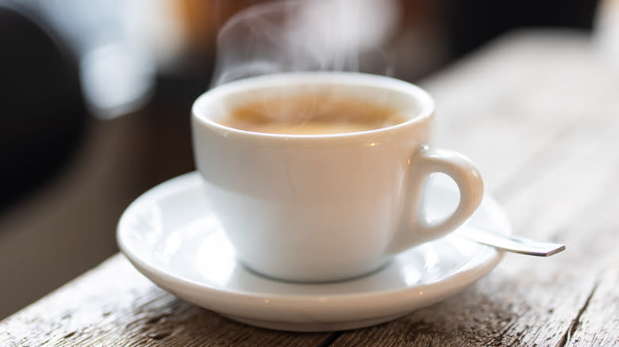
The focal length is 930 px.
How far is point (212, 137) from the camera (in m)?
0.345
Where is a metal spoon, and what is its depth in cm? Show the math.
Location: (511, 242)
Endpoints: (456, 231), (564, 249)
Size in the image = √((564 − 456)² + (249 − 231)²) = 109 px
Real size ≈ 4.1 cm
Depth = focal length × real size / size in the image = 930 × 4.1 / 109 = 35.0 cm
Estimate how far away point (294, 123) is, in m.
0.412
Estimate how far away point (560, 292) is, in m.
0.365
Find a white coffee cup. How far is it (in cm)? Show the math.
Location: (324, 179)
Endpoints: (198, 169), (482, 191)
Size in the image = √((482 − 198)² + (191 − 169)²) = 285 px
Real size ≈ 10.4 cm
Depth = focal length × real size / size in the image = 930 × 10.4 / 285 = 33.9 cm
